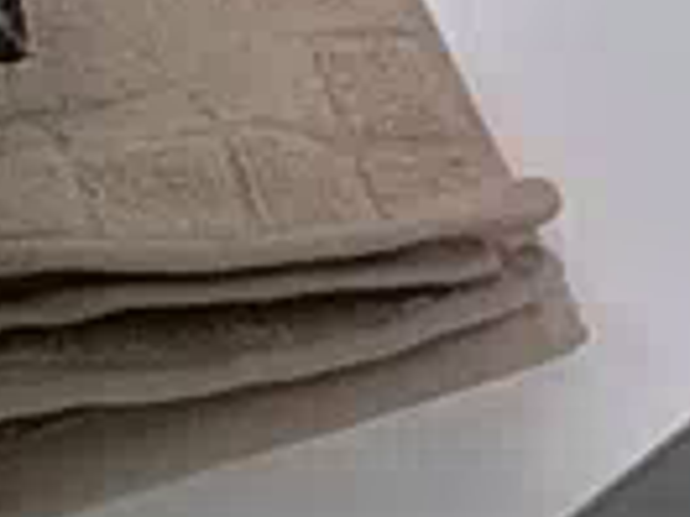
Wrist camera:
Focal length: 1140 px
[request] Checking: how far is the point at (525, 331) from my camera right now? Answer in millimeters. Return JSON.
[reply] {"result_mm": 244}
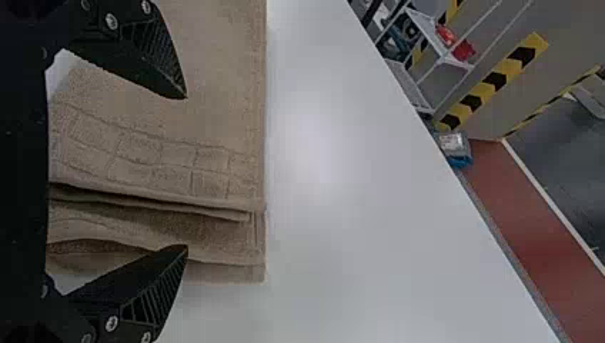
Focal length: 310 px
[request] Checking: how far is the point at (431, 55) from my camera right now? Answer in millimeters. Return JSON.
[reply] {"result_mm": 2354}
